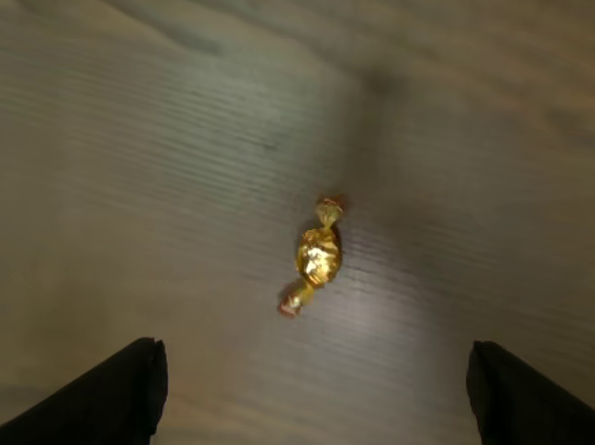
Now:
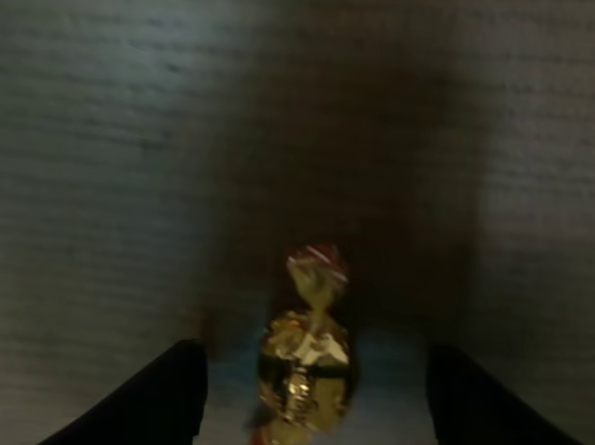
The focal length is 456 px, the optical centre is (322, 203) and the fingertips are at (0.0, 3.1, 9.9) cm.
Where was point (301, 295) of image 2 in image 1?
[322, 217]
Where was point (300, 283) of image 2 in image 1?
[322, 211]
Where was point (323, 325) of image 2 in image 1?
[330, 230]
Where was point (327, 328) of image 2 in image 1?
[331, 232]
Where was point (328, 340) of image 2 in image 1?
[331, 236]
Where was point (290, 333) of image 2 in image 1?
[311, 239]
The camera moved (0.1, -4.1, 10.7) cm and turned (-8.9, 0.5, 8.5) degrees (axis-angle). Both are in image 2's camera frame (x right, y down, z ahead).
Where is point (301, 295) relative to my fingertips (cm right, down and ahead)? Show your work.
Same point in image 1: (322, 217)
Lens distortion: small
Without the rotation = (322, 217) rotated by (8.9, -0.5, -8.5) degrees = (315, 146)
Parallax in y = 146 - 295 = -149 px
Pixels from centre = 146 - 203 = -57 px
Depth = (focal length · move down - pixels from centre · move ahead) / parallax = (456 · (-4.1) - (-57) · 10.7) / (-149) = (-1869.6 - (-609.9)) / (-149) = -1259.7 / (-149) = 8.5 cm
Right of the camera = (x - centre x) · depth / focal length = (301 - 322) · 8.5 / 456 = -0.4 cm
Down from the camera = (y - centre y) · depth / focal length = (295 - 203) · 8.5 / 456 = 1.7 cm
From the fingertips = (right, down, depth) - fingertips = (-0.4, 1.7, 8.5) - (0.0, 3.1, 9.9) = (-0.4, -1.4, -1.4) cm
Between the fingers? no
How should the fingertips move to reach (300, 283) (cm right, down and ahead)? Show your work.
Same point in image 1: (322, 211)
Lens distortion: small
Without the rotation = (322, 211) rotated by (8.9, -0.5, -8.5) degrees = (314, 140)
Parallax in y = 140 - 283 = -143 px
Pixels from centre = 140 - 203 = -63 px
Depth = (focal length · move down - pixels from centre · move ahead) / parallax = (456 · (-4.1) - (-63) · 10.7) / (-143) = (-1869.6 - (-674.1)) / (-143) = -1195.5 / (-143) = 8.4 cm
Right of the camera = (x - centre x) · depth / focal length = (300 - 322) · 8.4 / 456 = -0.4 cm
Down from the camera = (y - centre y) · depth / focal length = (283 - 203) · 8.4 / 456 = 1.5 cm
From the fingertips = (right, down, depth) - fingertips = (-0.4, 1.5, 8.4) - (0.0, 3.1, 9.9) = (-0.4, -1.6, -1.5) cm
Between the fingers? no
